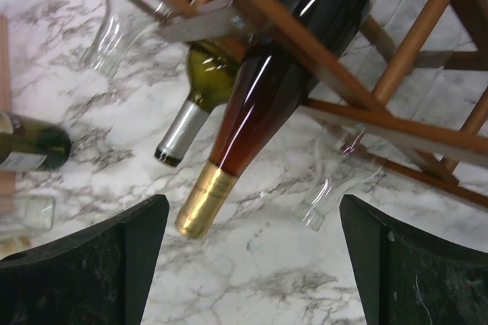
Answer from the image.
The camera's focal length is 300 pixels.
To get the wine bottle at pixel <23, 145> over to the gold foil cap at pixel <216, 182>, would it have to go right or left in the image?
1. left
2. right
2. right
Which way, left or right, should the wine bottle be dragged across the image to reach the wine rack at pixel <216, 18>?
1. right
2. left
1. right
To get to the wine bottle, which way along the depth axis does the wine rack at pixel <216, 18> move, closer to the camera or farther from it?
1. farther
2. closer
1. farther
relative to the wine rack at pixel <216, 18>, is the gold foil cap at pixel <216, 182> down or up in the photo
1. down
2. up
1. down
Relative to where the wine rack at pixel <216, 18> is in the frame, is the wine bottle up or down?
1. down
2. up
1. down
